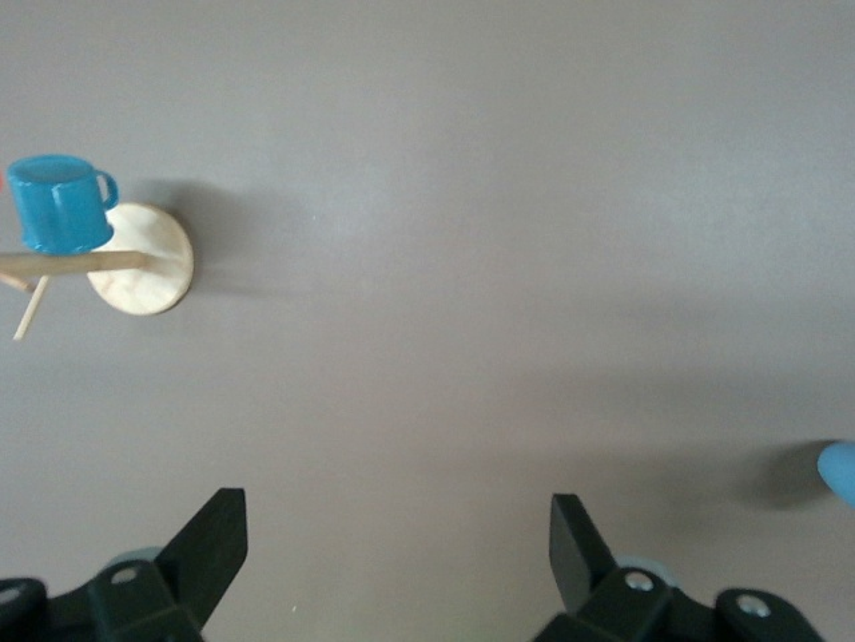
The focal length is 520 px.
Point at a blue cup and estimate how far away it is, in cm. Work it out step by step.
Pixel: (60, 201)
Opposite edges: (62, 155), (62, 254)
Size in pixels = 254 − 155 = 99 px
Physical size ≈ 9.1 cm
Depth = focal length × physical size ÷ size in pixels = 520 × 9.1 ÷ 99 = 47.8 cm
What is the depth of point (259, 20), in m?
0.563
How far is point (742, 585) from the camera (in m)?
0.619
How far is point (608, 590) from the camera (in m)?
0.110
